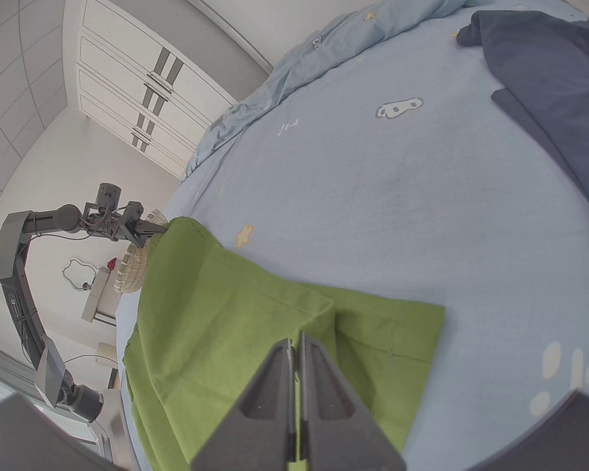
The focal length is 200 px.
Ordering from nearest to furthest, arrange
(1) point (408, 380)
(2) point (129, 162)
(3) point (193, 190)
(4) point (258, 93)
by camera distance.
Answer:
(1) point (408, 380) → (4) point (258, 93) → (3) point (193, 190) → (2) point (129, 162)

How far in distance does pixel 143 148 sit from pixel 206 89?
4.432ft

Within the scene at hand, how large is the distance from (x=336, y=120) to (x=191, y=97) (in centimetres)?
146.8

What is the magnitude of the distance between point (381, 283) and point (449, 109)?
0.169m

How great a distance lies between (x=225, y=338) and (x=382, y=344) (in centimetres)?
12.0

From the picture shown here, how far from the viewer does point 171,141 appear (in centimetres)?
165.8

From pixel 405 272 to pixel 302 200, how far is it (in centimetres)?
13.1

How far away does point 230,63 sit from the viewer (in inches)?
44.21

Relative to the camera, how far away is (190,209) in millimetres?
557

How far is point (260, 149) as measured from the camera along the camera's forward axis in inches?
15.66

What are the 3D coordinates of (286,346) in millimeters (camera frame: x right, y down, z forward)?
(-3, 47, 79)

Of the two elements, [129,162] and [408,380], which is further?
[129,162]

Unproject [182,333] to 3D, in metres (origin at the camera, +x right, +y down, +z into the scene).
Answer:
(-0.114, 0.099, 0.175)

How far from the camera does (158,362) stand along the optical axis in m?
0.160

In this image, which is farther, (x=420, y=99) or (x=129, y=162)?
(x=129, y=162)

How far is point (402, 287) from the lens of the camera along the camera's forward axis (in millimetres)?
106

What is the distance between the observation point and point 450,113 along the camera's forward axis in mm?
134

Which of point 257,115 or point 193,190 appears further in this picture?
point 193,190

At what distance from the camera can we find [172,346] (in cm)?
16.9

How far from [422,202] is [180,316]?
0.812 ft

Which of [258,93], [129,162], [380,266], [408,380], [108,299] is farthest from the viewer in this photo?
[108,299]

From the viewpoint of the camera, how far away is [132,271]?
407 mm

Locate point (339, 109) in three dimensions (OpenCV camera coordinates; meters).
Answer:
(0.066, -0.183, 0.263)
